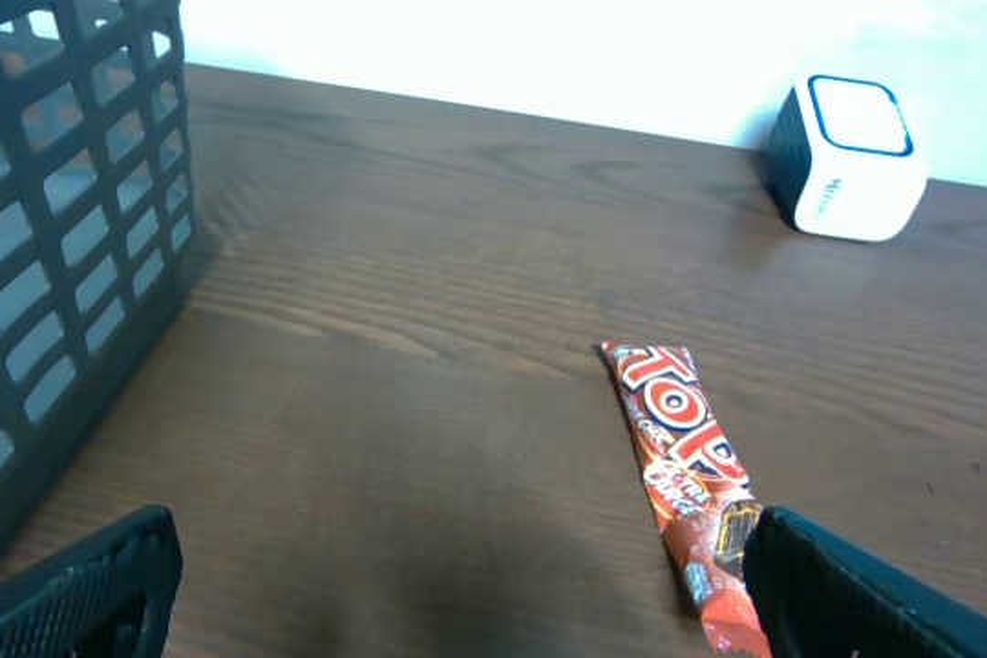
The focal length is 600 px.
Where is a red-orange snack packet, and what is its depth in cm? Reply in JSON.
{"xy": [706, 509], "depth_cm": 24.5}
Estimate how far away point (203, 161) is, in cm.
44.4
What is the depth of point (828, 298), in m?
0.405
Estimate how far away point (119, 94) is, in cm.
21.0
